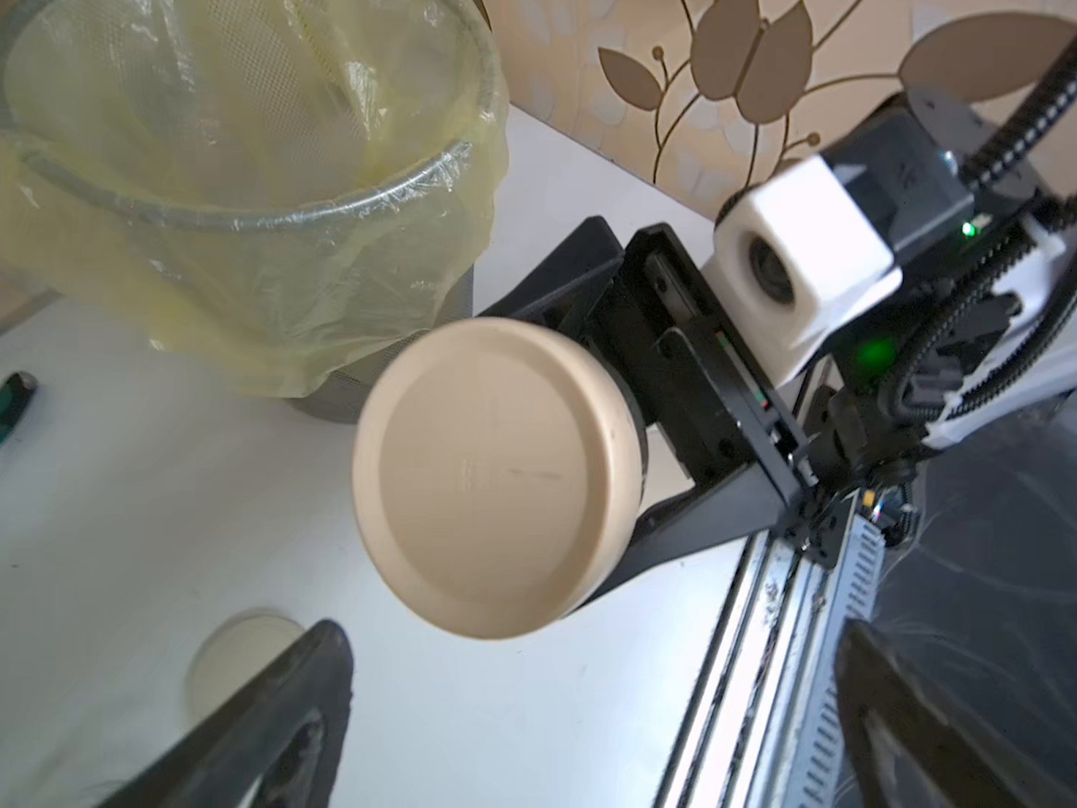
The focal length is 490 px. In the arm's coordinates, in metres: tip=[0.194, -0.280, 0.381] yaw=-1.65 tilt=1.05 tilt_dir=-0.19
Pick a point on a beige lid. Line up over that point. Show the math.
Beige lid: at (499, 470)
Where the gripper would land: (511, 693)
Error right in the picture ≈ -0.021 m
Error up in the picture ≈ 0.038 m
Picture right, in the arm's axes = (cos(yaw), sin(yaw)) = (cos(-1.65), sin(-1.65)) = (-0.079, -0.997)
Picture up, in the arm's axes = (-sin(yaw), cos(yaw)) = (0.997, -0.079)
Move = error right × picture right + error up × picture up = -0.021 × (-0.079, -0.997) + 0.038 × (0.997, -0.079) = (0.040, 0.018) m
New position = tip + move = (0.194, -0.280) + (0.040, 0.018) = (0.234, -0.262) m
Length of the move = √(0.040² + 0.018²) = 0.044 m
Already lined up (within 0.02 m)? 0.044 ≥ 0.02, so no
